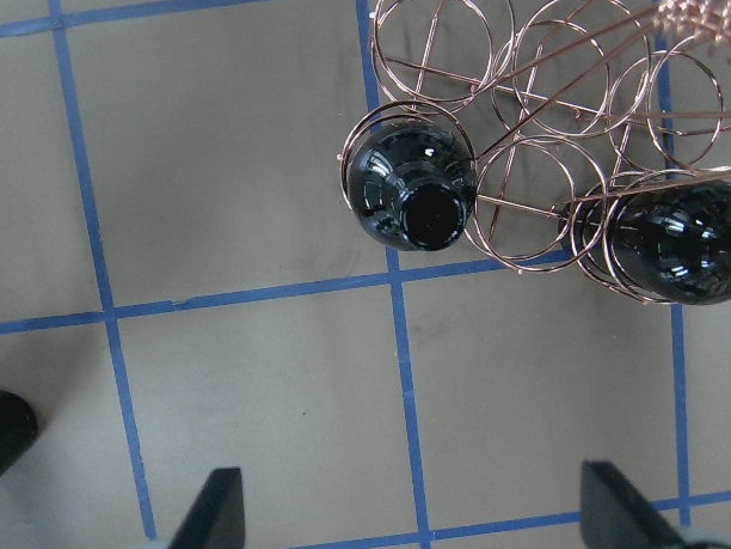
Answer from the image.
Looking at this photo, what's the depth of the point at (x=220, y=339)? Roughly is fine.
19 inches
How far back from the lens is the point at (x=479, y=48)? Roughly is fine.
17 inches
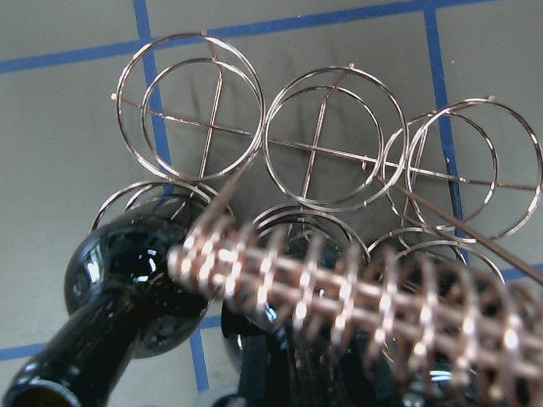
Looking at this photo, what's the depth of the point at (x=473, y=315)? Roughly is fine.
4 inches
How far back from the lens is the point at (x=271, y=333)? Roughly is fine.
7 inches
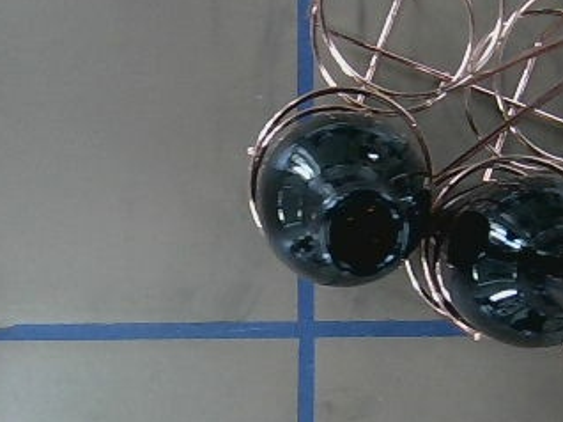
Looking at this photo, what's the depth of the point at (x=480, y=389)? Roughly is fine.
19 inches
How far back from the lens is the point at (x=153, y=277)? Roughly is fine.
19 inches
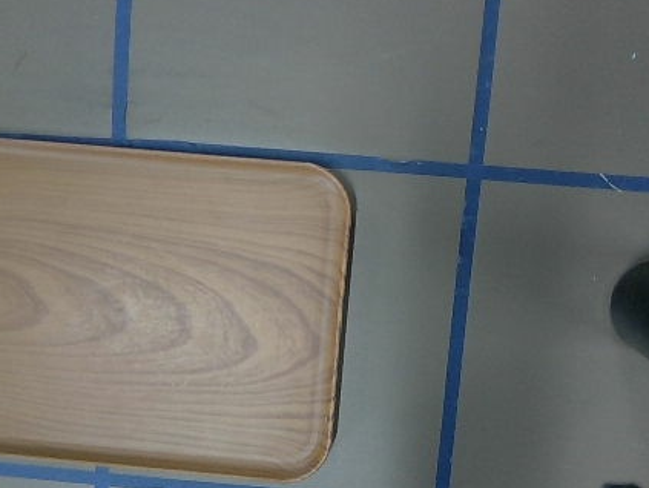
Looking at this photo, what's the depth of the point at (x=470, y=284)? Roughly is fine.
19 inches
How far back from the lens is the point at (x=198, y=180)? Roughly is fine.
19 inches
